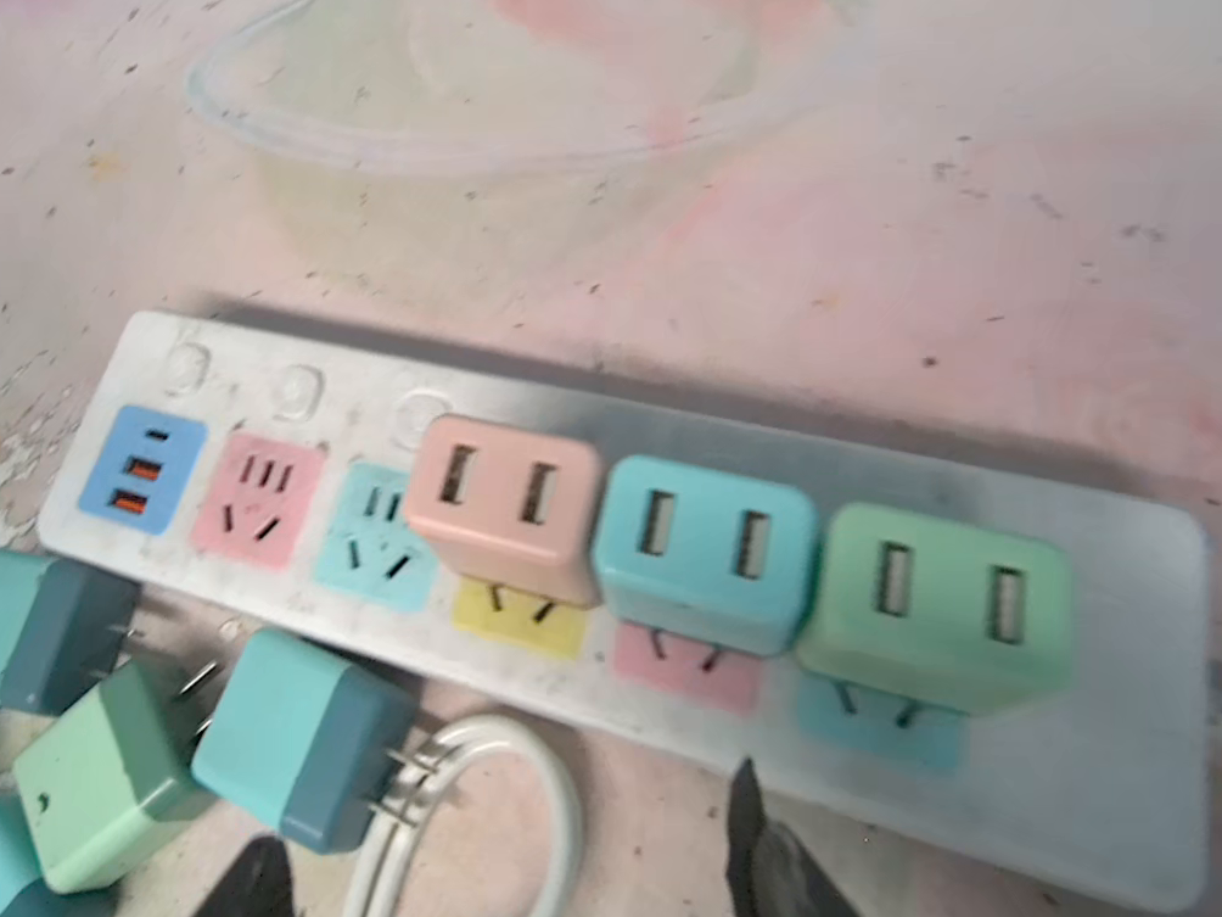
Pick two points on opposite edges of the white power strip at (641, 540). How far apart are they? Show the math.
True size ≈ 30.1 cm
Edges: (108, 366), (1207, 726)
Size in pixels = √((1207 − 108)² + (726 − 366)²) = 1156 px
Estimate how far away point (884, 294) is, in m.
0.252
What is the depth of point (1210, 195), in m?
0.241
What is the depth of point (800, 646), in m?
0.165
